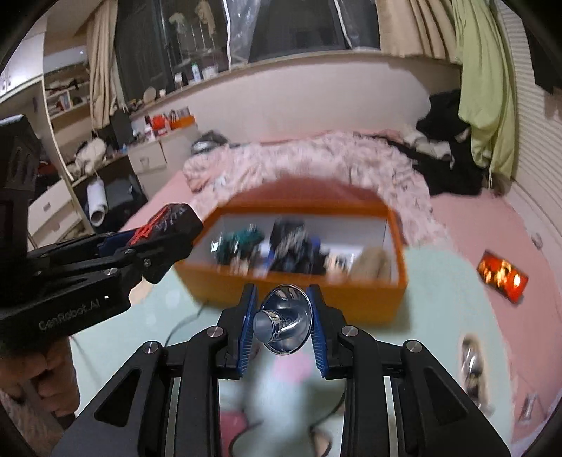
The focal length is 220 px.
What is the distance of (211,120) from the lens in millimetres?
1311

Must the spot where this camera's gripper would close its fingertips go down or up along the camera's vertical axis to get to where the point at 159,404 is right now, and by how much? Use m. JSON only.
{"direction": "down", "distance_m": 0.018}

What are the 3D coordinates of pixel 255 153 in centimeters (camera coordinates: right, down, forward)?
(-8.7, -31.4, 78.1)

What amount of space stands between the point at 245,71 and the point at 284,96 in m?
0.31

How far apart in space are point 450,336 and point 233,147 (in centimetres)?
141.7

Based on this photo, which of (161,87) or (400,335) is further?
(161,87)

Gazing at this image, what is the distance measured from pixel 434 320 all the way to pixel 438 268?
0.08 metres

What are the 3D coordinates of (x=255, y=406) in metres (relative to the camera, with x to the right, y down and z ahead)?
(-0.019, 0.146, 0.144)

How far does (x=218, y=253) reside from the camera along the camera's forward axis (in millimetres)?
266

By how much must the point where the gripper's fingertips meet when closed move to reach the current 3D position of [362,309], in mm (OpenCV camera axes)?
(73, 28, 47)

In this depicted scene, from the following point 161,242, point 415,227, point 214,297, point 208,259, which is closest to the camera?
point 161,242

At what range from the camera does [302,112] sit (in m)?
1.16

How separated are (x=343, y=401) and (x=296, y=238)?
0.525 feet

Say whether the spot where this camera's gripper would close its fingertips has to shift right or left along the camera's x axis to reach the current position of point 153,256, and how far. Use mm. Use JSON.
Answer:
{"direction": "left", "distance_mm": 66}

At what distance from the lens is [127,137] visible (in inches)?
55.40

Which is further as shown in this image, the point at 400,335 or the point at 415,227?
the point at 415,227

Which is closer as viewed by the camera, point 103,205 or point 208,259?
point 208,259

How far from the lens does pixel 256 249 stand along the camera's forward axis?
0.880 ft

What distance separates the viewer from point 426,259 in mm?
237

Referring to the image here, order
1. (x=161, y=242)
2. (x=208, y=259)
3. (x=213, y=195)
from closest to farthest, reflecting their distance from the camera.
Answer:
1. (x=161, y=242)
2. (x=208, y=259)
3. (x=213, y=195)

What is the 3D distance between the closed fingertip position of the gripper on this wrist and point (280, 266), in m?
0.07

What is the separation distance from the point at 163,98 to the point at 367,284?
1.83 m

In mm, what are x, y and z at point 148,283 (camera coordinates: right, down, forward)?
(-211, 75, 300)

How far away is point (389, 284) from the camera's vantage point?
15.0cm

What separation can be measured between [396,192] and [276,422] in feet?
2.18

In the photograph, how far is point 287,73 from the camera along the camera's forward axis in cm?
101.8

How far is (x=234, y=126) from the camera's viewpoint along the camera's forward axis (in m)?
1.31
